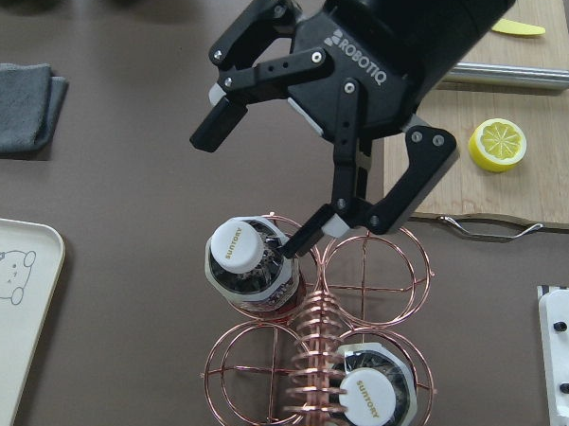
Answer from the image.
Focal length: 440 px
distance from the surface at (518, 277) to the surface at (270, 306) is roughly 31 centimetres
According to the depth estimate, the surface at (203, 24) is 59 centimetres from the camera.
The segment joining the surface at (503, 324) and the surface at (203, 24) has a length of 52 centimetres.
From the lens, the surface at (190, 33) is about 59 centimetres away.
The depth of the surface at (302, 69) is 22 centimetres.
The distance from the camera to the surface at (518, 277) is 48 centimetres.
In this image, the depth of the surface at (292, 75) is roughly 22 centimetres.
